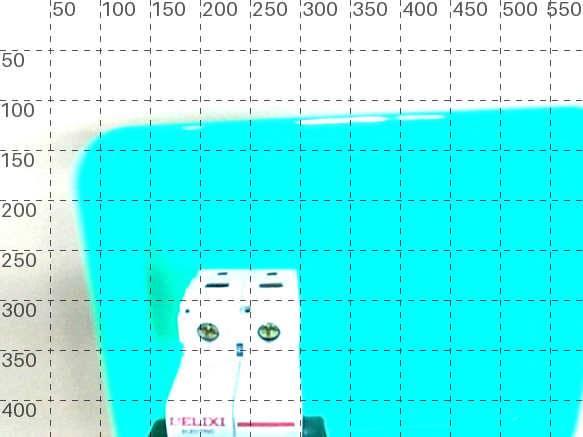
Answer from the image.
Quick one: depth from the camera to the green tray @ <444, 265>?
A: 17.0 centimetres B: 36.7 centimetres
B
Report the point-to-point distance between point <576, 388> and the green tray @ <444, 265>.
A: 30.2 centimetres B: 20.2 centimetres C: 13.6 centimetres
C
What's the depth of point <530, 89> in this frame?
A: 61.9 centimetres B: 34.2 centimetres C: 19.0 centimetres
B
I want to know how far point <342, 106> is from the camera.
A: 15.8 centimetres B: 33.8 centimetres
B
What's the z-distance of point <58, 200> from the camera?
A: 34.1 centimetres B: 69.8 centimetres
A
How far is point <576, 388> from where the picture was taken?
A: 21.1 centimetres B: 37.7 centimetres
B
